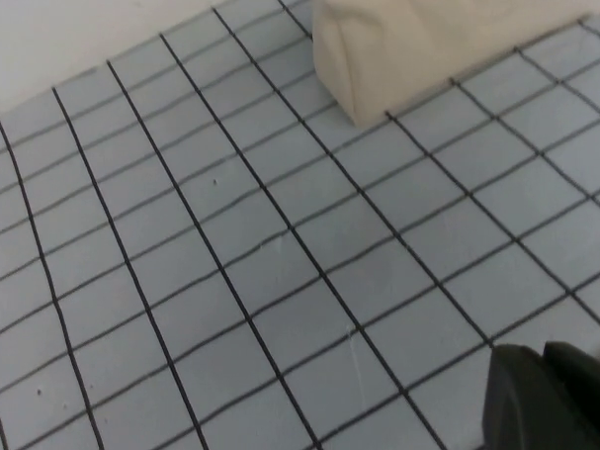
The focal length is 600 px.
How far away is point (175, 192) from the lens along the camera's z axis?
49.4 cm

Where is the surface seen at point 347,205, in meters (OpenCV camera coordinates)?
(0.035, -0.015, 0.441)

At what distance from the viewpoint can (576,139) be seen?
1.390 ft

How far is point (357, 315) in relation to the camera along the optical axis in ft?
1.257

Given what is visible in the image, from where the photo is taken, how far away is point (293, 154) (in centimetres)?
48.8

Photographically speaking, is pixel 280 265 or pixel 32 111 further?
pixel 32 111

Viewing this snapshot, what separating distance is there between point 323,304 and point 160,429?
128mm

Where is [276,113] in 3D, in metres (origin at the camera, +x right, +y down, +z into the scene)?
(-0.021, -0.098, 0.524)

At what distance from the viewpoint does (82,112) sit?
1.938ft

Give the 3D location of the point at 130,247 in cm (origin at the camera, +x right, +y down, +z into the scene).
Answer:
(-13.2, 1.8, 46.8)

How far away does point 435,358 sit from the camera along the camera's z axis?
13.91 inches

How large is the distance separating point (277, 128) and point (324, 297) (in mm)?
178

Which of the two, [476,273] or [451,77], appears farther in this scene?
[451,77]

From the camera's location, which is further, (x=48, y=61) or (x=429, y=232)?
(x=48, y=61)

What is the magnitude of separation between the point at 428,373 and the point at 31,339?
11.19 inches

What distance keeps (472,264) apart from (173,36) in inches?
16.22

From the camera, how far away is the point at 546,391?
90mm

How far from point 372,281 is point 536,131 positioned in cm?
16.7

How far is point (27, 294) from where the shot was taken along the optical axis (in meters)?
0.464

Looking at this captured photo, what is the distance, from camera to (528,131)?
1.440 feet

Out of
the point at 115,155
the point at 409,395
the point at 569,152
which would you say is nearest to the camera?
the point at 409,395

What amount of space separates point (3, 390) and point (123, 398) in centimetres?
9.5

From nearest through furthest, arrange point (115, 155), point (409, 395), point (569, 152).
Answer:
point (409, 395)
point (569, 152)
point (115, 155)
